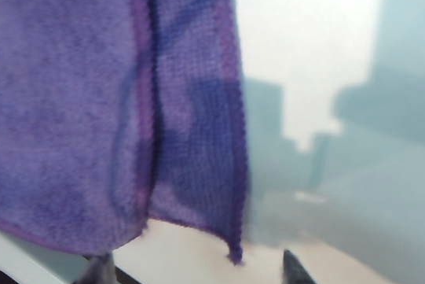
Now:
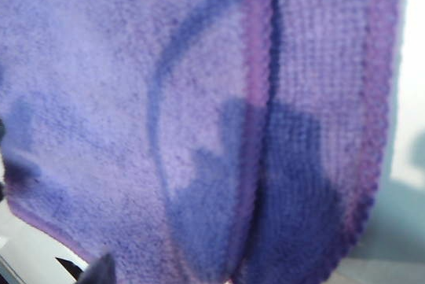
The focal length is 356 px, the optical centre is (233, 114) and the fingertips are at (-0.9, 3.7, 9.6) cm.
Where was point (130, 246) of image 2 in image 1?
[51, 206]
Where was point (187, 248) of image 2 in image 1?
[102, 190]
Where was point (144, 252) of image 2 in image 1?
[64, 208]
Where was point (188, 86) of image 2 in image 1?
[90, 44]
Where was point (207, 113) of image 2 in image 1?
[108, 65]
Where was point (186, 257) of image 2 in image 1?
[102, 199]
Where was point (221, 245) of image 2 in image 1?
[131, 179]
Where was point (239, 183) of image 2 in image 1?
[139, 121]
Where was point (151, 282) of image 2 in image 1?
[73, 231]
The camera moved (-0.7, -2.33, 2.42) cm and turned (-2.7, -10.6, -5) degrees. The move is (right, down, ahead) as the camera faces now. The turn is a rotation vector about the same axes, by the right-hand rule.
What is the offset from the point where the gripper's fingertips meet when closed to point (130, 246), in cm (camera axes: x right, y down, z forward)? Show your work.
In image 1: (51, 206)
Lens distortion: small
Without the rotation = (51, 206) rotated by (2.7, 10.6, 5) degrees = (123, 170)
Disparity in y = 170 - 246 = -76 px
Pixels from centre = 170 - 114 = 56 px
Depth = (focal length * move down - pixels from centre * move ahead) / disparity = (356 * (-2.33) - 56 * 2.42) / (-76) = (-829.48 - 135.52) / (-76) = -965 / (-76) = 12.7 cm
Right of the camera = (x - centre x) * depth / focal length = (130 - 233) * 12.7 / 356 = -3.7 cm
Down from the camera = (y - centre y) * depth / focal length = (246 - 114) * 12.7 / 356 = 4.7 cm
From the fingertips = (right, down, depth) - fingertips = (-3.7, 4.7, 12.7) - (-0.9, 3.7, 9.6) = (-2.8, 1.0, 3.1) cm
Would closing now pinch that exact spot? no
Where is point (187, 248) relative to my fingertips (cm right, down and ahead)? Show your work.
In image 1: (102, 190)
Lens distortion: small
Without the rotation = (102, 190) rotated by (2.7, 10.6, 5) degrees = (168, 161)
Disparity in y = 161 - 248 = -87 px
Pixels from centre = 161 - 114 = 47 px
Depth = (focal length * move down - pixels from centre * move ahead) / disparity = (356 * (-2.33) - 47 * 2.42) / (-87) = (-829.48 - 113.74) / (-87) = -943.22 / (-87) = 10.8 cm
Right of the camera = (x - centre x) * depth / focal length = (187 - 233) * 10.8 / 356 = -1.4 cm
Down from the camera = (y - centre y) * depth / focal length = (248 - 114) * 10.8 / 356 = 4.1 cm
From the fingertips = (right, down, depth) - fingertips = (-1.4, 4.1, 10.8) - (-0.9, 3.7, 9.6) = (-0.5, 0.4, 1.2) cm
Would closing now pinch that exact spot? maybe
